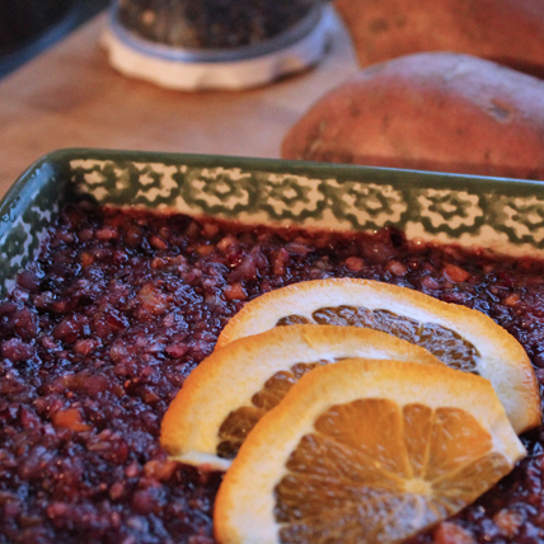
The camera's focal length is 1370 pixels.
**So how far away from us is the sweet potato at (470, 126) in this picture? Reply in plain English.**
Depth: 18.9 in.

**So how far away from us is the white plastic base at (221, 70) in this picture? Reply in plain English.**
Depth: 23.6 in.

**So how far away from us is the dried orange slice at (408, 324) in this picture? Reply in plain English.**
Depth: 16.2 in.

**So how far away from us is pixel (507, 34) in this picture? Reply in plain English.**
Depth: 20.8 in.

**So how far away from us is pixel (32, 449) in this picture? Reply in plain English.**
Depth: 15.4 in.

